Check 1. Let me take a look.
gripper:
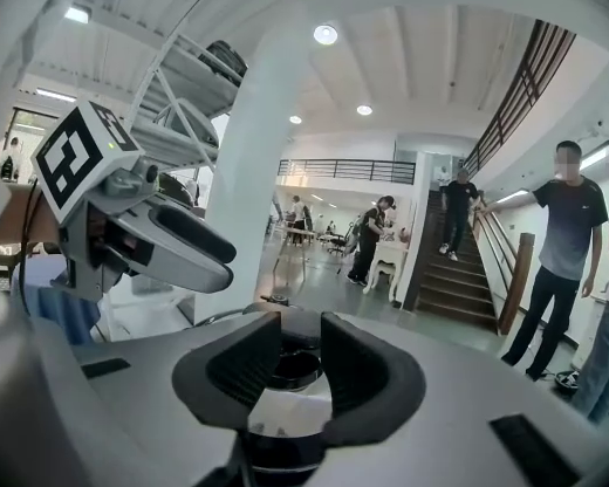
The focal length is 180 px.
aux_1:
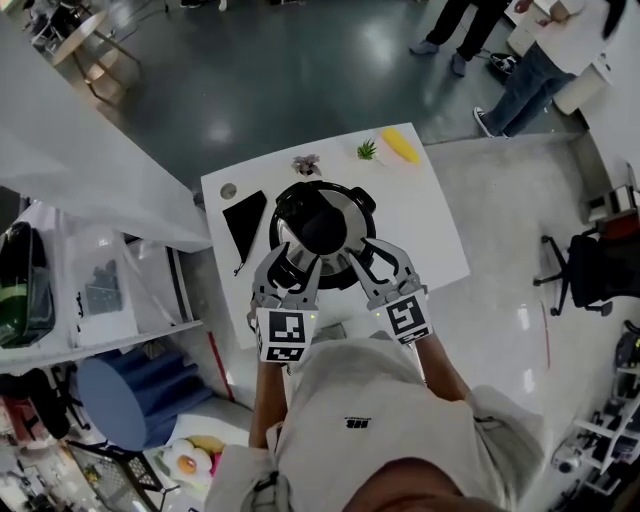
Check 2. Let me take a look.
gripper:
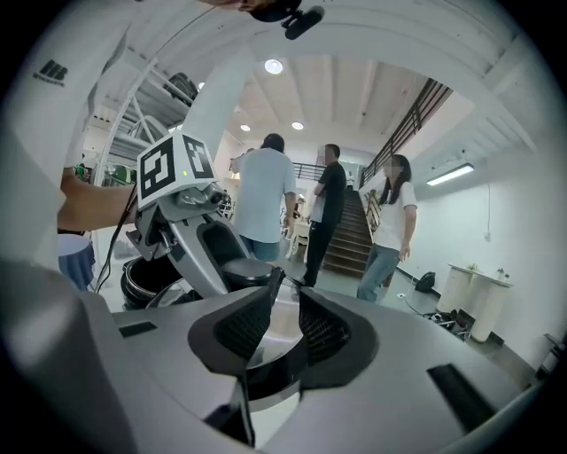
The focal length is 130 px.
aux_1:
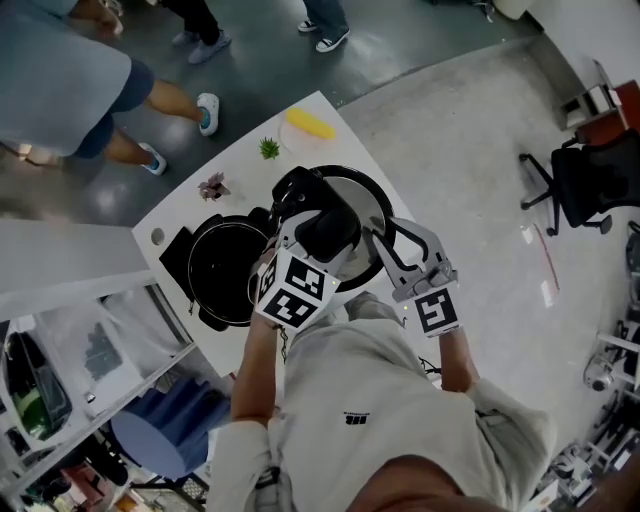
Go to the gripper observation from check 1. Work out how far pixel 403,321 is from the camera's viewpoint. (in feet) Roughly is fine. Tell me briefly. The distance between the lens and pixel 403,321 is 6 feet.
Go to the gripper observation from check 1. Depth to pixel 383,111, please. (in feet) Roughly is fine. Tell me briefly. Relative to the camera, pixel 383,111 sits at a depth of 18 feet.
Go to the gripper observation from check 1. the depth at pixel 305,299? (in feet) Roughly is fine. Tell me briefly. Measured from the camera, pixel 305,299 is 7 feet away.
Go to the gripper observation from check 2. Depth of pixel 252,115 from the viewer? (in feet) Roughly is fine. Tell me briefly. Looking through the camera, pixel 252,115 is about 21 feet away.
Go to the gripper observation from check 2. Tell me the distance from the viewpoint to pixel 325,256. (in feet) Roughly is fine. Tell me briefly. From where the picture was taken, pixel 325,256 is about 9 feet away.
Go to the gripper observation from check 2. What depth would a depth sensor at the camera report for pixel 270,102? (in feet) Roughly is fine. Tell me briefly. Measured from the camera, pixel 270,102 is 17 feet away.
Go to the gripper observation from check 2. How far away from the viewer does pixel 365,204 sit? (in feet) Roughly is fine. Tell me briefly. Measured from the camera, pixel 365,204 is 15 feet away.
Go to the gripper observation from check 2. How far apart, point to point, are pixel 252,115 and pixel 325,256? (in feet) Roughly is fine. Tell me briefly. The straight-line distance between pixel 252,115 and pixel 325,256 is 27 feet.
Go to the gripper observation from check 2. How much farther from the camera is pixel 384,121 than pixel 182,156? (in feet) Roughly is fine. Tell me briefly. The difference in camera distance, pixel 384,121 minus pixel 182,156, is 14 feet.
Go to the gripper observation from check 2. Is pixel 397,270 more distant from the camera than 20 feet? No
